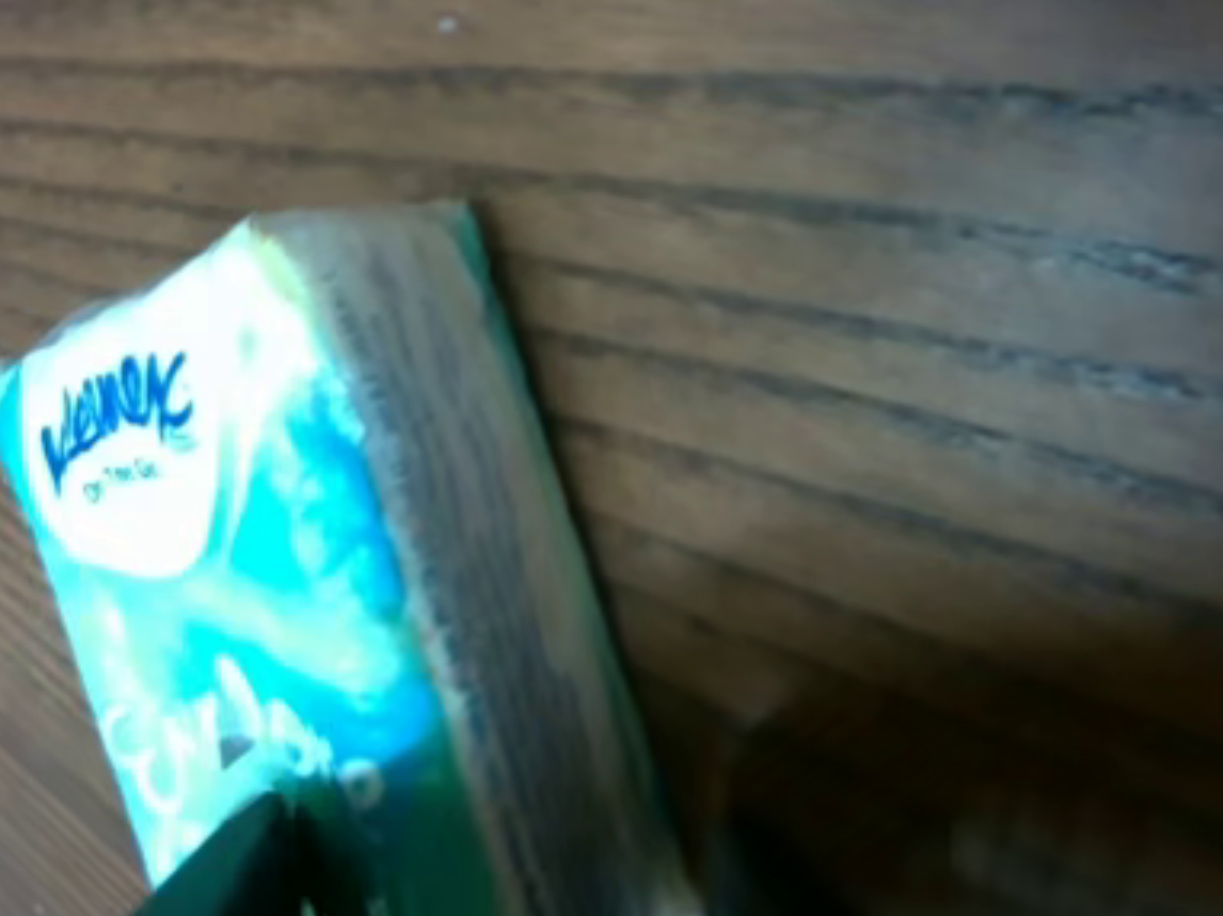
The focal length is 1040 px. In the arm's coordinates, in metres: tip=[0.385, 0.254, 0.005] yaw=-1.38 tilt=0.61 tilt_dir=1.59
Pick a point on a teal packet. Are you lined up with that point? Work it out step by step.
Teal packet: pixel (273, 446)
Where the gripper would land if lowered straight down: (530, 851)
Error right in the picture ~ -0.012 m
Error up in the picture ~ 0.040 m
Picture right, in the arm's axes = (cos(yaw), sin(yaw)) = (cos(-1.38), sin(-1.38)) = (0.190, -0.982)
Picture up, in the arm's axes = (-sin(yaw), cos(yaw)) = (0.982, 0.190)
Move = error right * picture right + error up * picture up = -0.012 * (0.190, -0.982) + 0.040 * (0.982, 0.190) = (0.037, 0.019) m
Goal = tip + move = (0.385, 0.254) + (0.037, 0.019) = (0.422, 0.273) m
Length of the move = sqrt(0.037**2 + 0.019**2) = 0.042 m
Lined up (within 0.02 m)? 0.042 >= 0.02, so no
